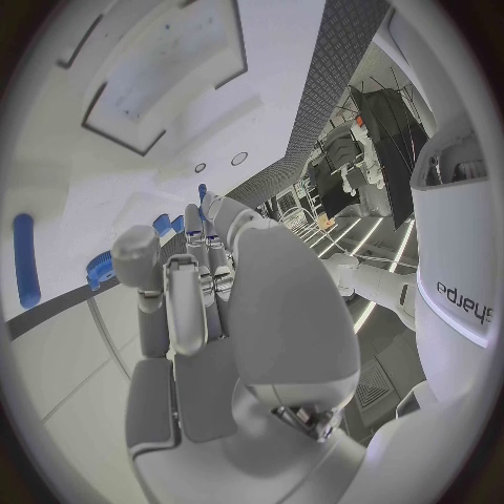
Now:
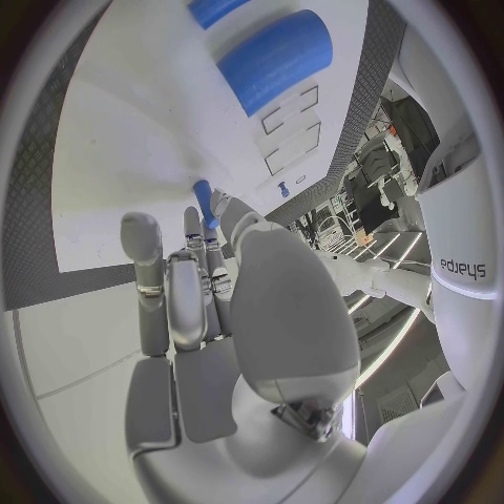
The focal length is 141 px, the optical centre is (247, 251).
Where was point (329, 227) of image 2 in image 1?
[292, 212]
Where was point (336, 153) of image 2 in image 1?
[300, 122]
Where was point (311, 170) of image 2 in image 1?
[258, 144]
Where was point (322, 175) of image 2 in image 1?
[280, 155]
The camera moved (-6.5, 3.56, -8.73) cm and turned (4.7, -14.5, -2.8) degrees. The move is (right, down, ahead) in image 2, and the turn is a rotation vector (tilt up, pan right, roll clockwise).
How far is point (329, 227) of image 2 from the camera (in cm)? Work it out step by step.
In image 1: (292, 212)
Lens distortion: too large to triangulate
Depth ≈ 240.4 cm
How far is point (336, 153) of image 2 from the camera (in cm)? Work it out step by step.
In image 1: (300, 122)
Lens distortion: too large to triangulate
Depth ≈ 23.1 cm
